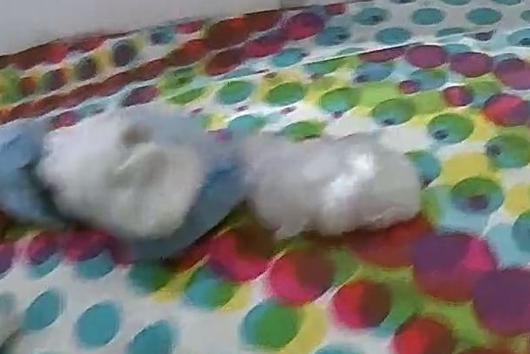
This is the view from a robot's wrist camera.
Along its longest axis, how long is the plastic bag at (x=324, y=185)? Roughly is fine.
69 millimetres

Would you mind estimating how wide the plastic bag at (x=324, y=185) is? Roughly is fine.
39 millimetres

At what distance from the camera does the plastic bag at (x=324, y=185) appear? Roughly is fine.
207 millimetres

